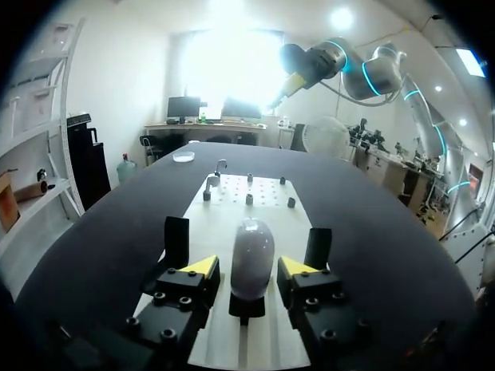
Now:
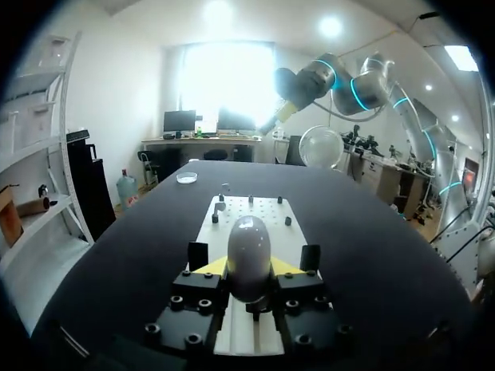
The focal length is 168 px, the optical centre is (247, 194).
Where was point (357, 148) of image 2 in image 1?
[363, 141]
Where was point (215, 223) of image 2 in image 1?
[206, 201]
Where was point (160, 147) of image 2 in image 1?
[163, 132]
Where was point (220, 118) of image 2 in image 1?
[226, 105]
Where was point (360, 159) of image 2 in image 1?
[366, 153]
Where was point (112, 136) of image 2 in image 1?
[114, 120]
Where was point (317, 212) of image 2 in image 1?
[324, 197]
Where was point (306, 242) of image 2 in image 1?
[312, 227]
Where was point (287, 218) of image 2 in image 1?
[291, 199]
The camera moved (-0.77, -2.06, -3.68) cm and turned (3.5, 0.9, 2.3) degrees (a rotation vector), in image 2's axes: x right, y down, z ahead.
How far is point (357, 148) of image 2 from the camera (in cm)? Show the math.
In image 1: (363, 141)
Lens distortion: too large to triangulate
Depth ≈ 174.3 cm
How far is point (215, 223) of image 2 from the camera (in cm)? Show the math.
In image 1: (206, 201)
Lens distortion: small
Without the rotation = (206, 201) rotated by (-3.5, -0.9, -2.3) degrees = (204, 213)
Disparity in x = 204 − 215 = -11 px
Pixels from centre = 204 − 247 = -43 px
Depth = (focal length × move right − pixels from centre × move ahead) ÷ disparity = (168 × (-0.77) − (-43) × (-3.68)) ÷ (-11) = (-129.36 − 158.24) ÷ (-11) = -287.6 ÷ (-11) = 26.1 cm
